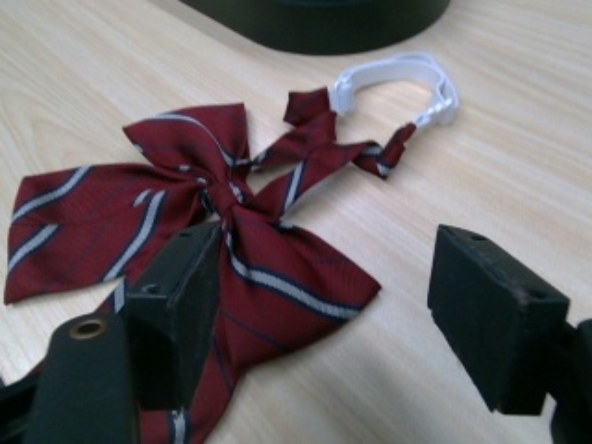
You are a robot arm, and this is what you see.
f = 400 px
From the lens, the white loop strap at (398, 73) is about 0.21 meters away.
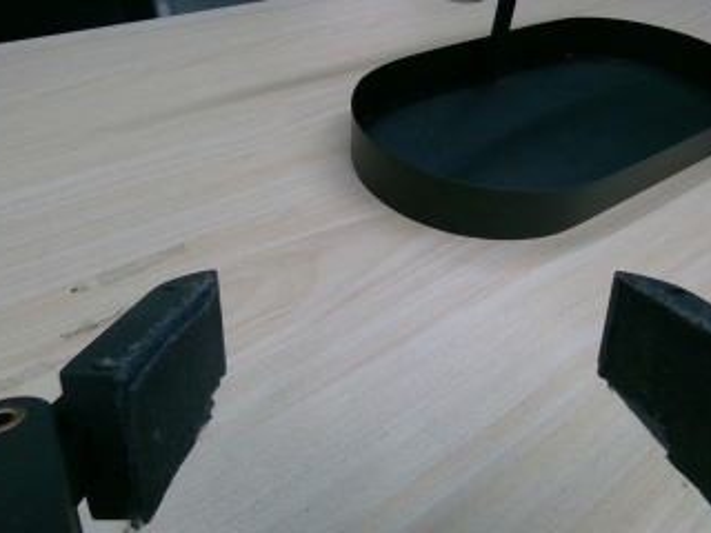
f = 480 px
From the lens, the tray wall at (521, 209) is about 0.22 meters away.
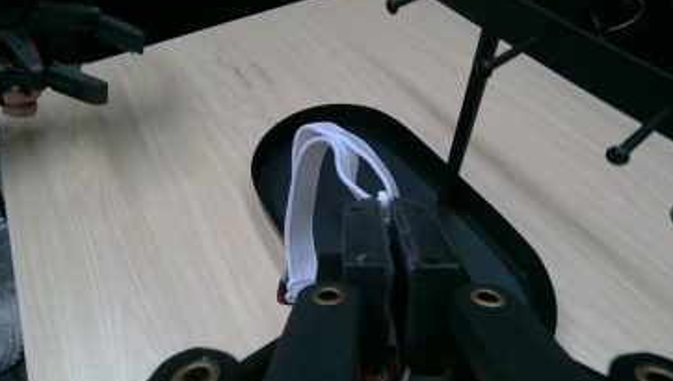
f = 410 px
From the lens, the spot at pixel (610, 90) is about 0.18 meters away.
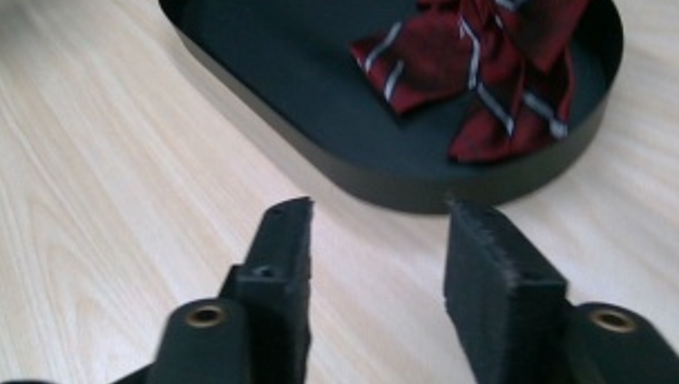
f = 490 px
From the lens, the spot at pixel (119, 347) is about 0.21 meters away.
